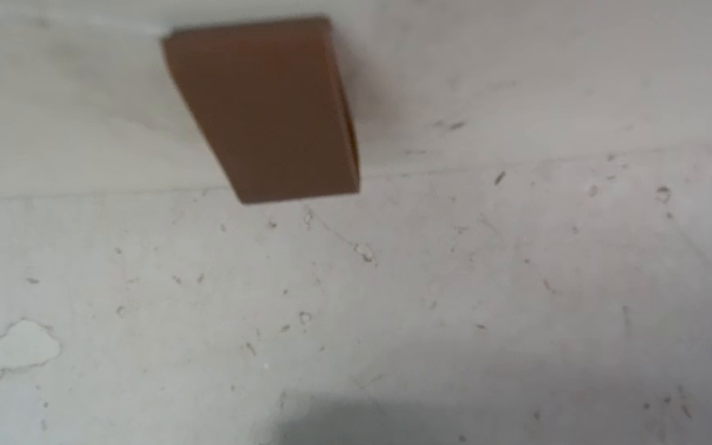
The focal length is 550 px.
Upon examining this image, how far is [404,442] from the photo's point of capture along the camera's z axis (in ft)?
0.37

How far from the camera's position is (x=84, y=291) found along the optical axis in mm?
127

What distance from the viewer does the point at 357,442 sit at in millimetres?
114

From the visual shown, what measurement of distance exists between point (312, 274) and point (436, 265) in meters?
0.03

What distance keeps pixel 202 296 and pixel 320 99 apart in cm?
6.8

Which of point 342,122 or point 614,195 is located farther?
point 614,195

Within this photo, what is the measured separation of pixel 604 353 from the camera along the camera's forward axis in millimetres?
113

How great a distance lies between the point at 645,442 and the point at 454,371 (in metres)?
0.04

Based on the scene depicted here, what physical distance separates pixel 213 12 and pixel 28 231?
3.76 inches

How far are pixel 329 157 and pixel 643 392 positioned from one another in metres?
0.08

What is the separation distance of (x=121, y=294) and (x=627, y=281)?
0.368ft

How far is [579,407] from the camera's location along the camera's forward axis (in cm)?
11.2

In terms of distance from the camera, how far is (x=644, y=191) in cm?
11.9

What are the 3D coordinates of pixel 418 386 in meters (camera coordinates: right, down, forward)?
(0.013, 0.033, 0.115)

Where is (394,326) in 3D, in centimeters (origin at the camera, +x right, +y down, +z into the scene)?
(0.8, 2.1, 11.8)

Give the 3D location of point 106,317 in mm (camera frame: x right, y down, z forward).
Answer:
(-57, 21, 125)

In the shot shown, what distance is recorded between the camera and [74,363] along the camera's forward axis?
0.406 feet

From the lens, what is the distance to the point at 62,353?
12.4 centimetres

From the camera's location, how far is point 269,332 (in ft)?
0.40

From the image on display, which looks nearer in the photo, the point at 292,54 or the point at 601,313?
the point at 292,54
